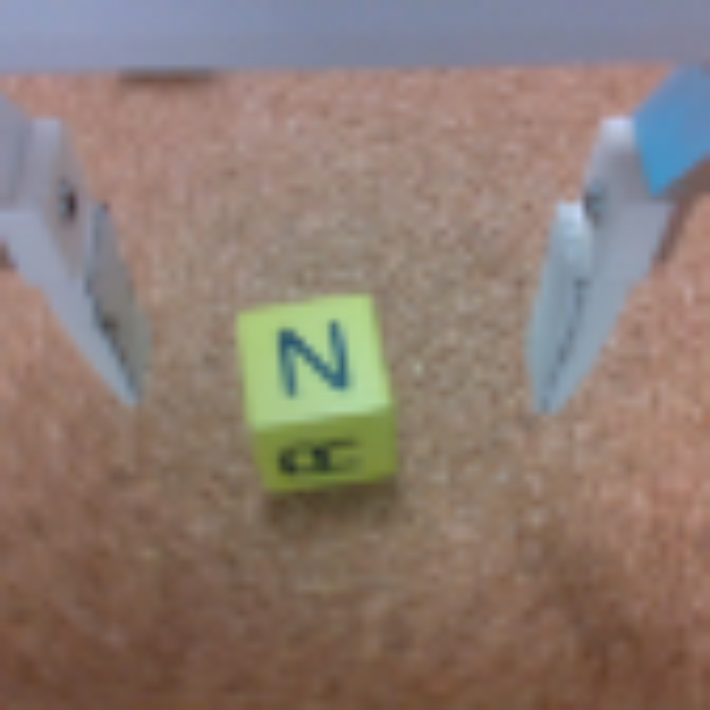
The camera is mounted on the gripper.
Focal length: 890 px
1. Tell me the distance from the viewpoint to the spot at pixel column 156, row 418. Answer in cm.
About 24.8 cm
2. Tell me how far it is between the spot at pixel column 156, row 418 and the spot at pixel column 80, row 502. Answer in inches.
About 1.2 in
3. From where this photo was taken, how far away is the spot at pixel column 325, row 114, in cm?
About 31.3 cm
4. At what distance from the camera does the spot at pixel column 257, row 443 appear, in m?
About 0.206 m
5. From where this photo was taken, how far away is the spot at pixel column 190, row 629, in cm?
About 21.5 cm
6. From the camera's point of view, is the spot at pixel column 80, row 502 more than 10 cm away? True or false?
True
